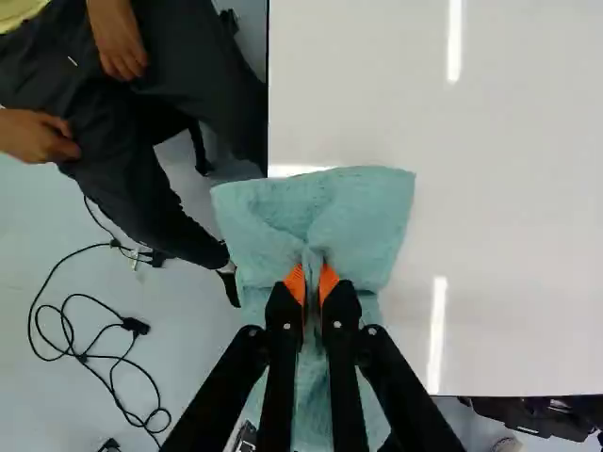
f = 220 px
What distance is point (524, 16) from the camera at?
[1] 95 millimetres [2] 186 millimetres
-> 2
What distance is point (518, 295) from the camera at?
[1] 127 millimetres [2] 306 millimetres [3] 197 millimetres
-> 3
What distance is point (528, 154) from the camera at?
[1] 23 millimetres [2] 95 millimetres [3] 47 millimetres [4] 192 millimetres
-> 4
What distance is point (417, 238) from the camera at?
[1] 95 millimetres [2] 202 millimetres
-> 2
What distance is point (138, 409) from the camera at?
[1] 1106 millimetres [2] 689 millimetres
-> 1
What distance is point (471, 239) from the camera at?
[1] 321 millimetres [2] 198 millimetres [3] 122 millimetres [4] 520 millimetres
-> 2
